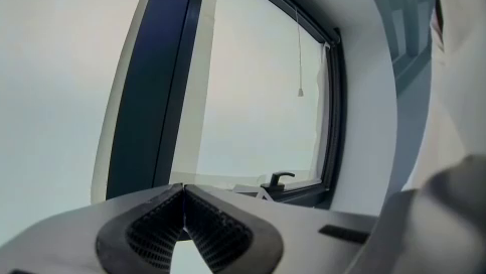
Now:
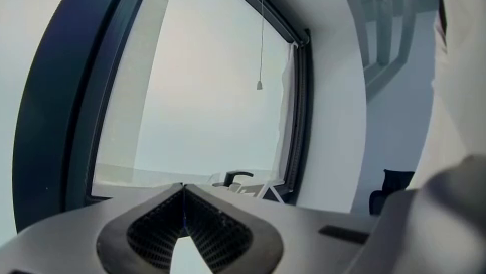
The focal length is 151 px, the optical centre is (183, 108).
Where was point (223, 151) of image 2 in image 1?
[269, 154]
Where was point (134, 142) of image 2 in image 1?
[197, 150]
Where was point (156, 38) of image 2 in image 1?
[209, 55]
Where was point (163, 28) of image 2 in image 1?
[214, 45]
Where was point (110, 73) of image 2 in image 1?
[184, 93]
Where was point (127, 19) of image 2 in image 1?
[193, 43]
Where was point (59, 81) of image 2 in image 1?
[148, 104]
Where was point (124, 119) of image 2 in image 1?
[188, 130]
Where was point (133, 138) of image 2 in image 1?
[196, 146]
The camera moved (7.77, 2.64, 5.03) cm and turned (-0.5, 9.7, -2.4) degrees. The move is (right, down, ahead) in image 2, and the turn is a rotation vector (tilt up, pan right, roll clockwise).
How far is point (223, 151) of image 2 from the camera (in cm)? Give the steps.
Match in image 1: (269, 154)
Lens distortion: too large to triangulate
Estimated depth ~ 46.3 cm
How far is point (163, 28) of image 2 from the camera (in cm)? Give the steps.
Match in image 1: (214, 45)
Lens distortion: too large to triangulate
Estimated depth ~ 36.8 cm
